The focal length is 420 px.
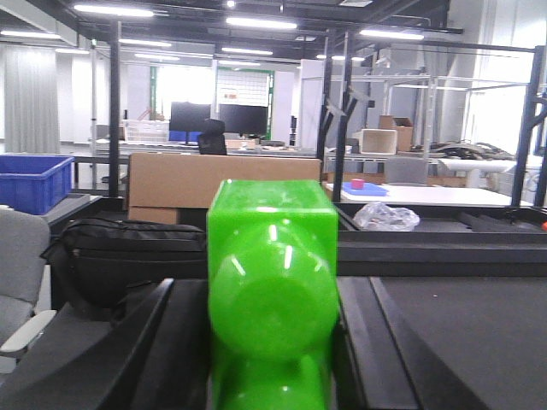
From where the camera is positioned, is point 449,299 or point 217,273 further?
point 449,299

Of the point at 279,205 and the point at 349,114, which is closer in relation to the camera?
the point at 279,205

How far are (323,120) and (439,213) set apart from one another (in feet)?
2.327

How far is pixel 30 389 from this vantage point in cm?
7.0

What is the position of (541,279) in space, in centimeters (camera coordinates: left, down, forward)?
(-70.2, 23.6, 107.6)

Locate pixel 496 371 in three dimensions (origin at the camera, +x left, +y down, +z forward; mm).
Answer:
(-372, 296, 681)

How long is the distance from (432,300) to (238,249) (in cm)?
94.9

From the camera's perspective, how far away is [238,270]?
87 mm

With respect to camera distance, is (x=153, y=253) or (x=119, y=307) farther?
(x=153, y=253)

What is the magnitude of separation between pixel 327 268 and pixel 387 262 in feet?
3.295

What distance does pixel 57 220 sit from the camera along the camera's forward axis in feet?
4.476

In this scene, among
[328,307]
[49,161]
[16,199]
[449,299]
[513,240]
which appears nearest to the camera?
[328,307]

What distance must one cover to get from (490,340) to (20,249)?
3.697 feet

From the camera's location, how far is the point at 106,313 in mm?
793

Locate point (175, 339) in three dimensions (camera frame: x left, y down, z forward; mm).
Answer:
(18, 32, 88)

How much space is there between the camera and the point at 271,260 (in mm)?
86

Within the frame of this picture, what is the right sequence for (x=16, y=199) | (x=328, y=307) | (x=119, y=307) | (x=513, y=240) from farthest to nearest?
(x=16, y=199) > (x=513, y=240) > (x=119, y=307) > (x=328, y=307)

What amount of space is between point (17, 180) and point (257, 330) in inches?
60.95

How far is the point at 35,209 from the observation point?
1425 millimetres

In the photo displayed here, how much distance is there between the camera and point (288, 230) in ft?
0.311

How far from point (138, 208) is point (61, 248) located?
7.80 inches

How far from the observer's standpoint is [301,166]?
100.8 centimetres

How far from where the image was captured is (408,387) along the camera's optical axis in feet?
0.234
